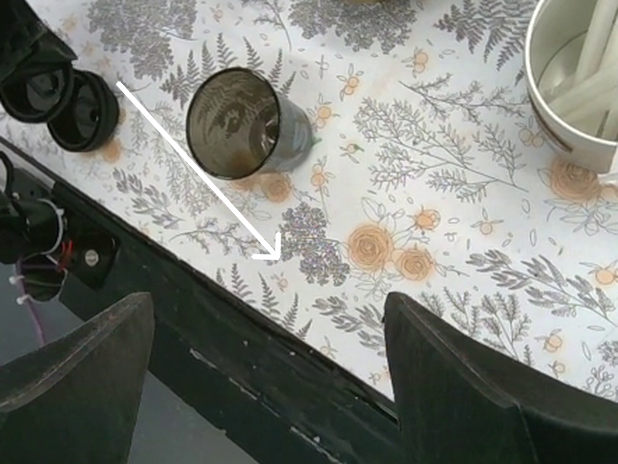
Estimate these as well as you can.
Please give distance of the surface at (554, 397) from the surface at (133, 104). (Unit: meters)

0.584

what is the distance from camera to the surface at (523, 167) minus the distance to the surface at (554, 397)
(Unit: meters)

0.355

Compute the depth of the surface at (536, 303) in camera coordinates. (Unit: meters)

0.434

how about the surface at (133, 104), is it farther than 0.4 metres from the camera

yes

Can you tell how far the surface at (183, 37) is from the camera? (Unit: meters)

0.562

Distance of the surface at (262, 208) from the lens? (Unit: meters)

0.529

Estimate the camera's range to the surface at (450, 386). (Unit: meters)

0.095

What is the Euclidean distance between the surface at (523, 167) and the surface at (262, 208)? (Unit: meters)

0.233

